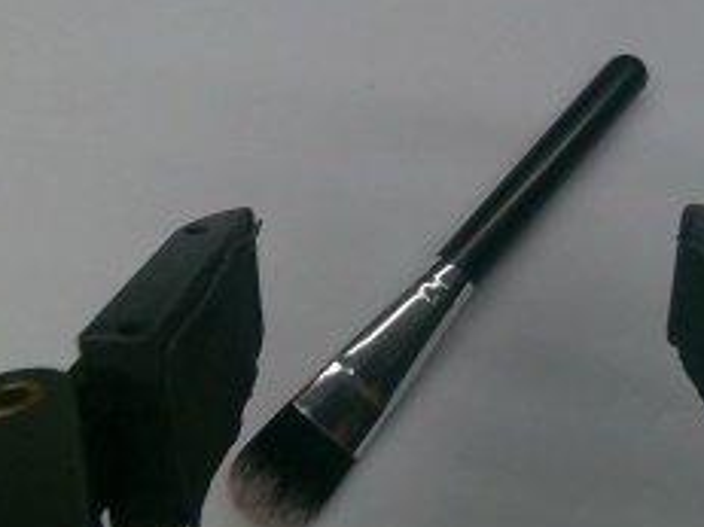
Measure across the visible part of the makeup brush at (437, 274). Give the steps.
Actual span ≈ 12.1 cm
Edge pixels: (251, 519), (563, 110)
Apparent span = sqrt((563 - 251)^2 + (519 - 110)^2) = 514 px
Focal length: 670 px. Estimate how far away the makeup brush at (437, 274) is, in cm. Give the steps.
Distance from the camera = focal length * actual span / apparent span = 670 * 12.1 / 514 = 15.8 cm
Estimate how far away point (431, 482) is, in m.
0.144
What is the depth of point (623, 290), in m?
0.158
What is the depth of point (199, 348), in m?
0.075
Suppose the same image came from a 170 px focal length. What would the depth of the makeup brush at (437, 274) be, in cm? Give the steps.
Distance from the camera = focal length * actual span / apparent span = 170 * 12.1 / 514 = 4.0 cm
